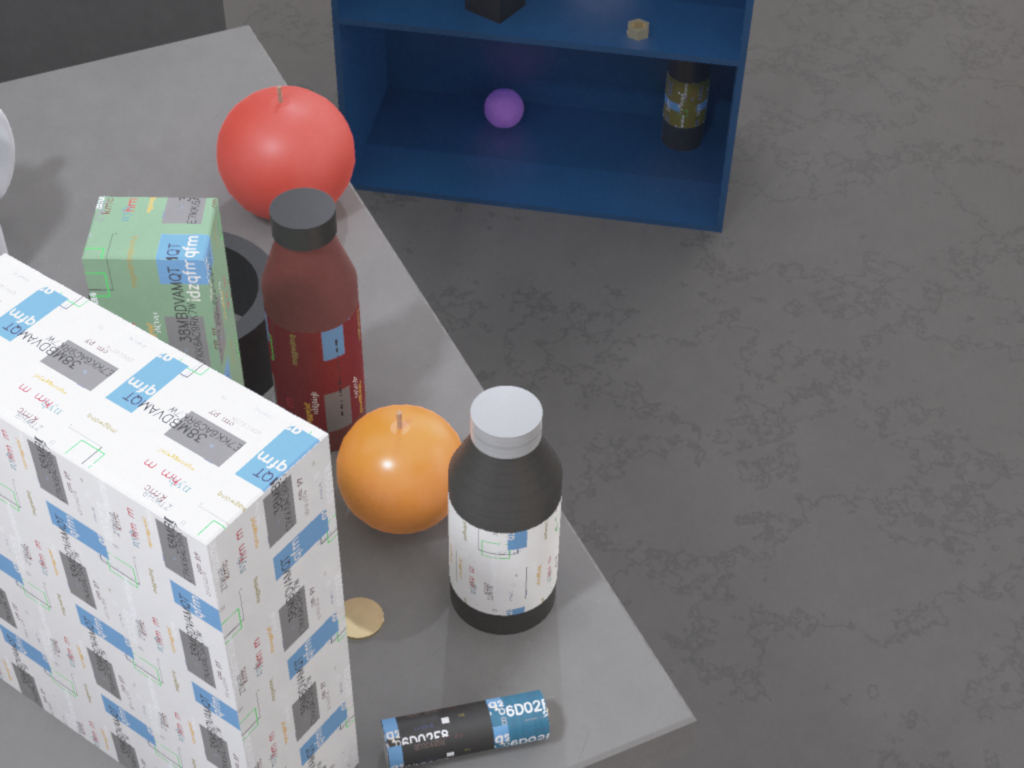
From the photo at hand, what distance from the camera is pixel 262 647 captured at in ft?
1.893

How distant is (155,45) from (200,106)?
0.192 m

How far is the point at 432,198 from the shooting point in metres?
2.253

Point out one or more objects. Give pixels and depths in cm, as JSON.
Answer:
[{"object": "bottle", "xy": [313, 315], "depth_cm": 75.6}, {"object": "coin", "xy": [362, 618], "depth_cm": 74.8}]

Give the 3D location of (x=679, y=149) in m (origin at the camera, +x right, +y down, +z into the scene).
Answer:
(0.239, -0.335, 2.323)

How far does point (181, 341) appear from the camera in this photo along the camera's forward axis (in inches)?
26.05

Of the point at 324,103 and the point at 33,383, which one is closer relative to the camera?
the point at 33,383

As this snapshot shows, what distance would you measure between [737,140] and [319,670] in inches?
72.43

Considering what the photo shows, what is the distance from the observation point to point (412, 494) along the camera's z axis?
0.749 metres

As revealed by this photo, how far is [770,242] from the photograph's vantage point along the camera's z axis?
2.198 metres

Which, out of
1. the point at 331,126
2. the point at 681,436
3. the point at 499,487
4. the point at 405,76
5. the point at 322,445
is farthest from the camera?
the point at 405,76

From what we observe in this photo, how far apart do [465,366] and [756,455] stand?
3.620 feet

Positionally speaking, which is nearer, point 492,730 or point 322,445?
point 322,445

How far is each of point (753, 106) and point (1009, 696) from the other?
1050 mm

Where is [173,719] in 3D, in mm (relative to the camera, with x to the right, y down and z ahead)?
(-130, 129, 625)

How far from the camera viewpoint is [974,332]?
6.820 ft

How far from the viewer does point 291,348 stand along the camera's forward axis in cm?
77.2

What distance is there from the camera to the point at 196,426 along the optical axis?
55.1 cm
